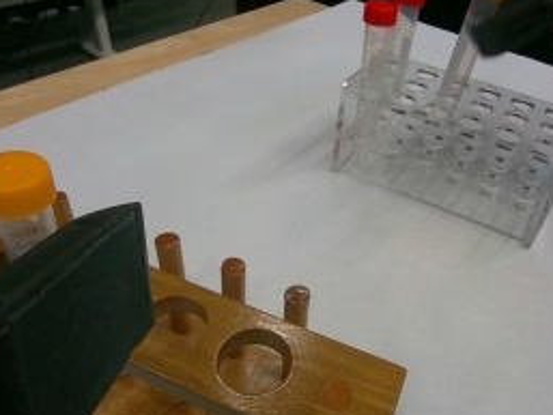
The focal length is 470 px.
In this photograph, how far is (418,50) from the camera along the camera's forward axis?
0.54 meters

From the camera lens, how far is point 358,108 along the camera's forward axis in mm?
322

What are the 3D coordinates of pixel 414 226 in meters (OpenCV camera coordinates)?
(0.095, 0.013, 0.315)

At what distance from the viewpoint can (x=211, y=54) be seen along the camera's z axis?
510 mm

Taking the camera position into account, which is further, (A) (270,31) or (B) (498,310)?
(A) (270,31)

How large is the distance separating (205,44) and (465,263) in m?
0.42

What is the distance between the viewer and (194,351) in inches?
5.85

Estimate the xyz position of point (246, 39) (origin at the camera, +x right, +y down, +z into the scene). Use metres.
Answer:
(-0.033, -0.193, 0.544)

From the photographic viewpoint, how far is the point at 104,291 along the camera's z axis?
78 mm

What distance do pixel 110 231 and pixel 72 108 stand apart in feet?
1.24

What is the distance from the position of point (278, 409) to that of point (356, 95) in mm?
234

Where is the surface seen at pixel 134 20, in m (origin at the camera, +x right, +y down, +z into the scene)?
(-0.630, -0.842, 2.176)

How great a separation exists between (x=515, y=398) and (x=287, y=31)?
478 mm

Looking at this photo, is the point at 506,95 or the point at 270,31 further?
the point at 270,31

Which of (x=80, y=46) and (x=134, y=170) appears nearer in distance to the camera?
(x=134, y=170)

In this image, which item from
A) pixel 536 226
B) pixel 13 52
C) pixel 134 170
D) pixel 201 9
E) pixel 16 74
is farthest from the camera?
pixel 201 9

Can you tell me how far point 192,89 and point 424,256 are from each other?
0.28m

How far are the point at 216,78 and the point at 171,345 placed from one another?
362mm

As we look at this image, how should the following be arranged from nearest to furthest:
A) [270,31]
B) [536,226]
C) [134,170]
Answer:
[536,226], [134,170], [270,31]

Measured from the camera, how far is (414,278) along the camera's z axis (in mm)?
281

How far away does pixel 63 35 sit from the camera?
2.00 m

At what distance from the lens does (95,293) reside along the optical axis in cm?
7.6

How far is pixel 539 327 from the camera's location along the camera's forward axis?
0.829 ft
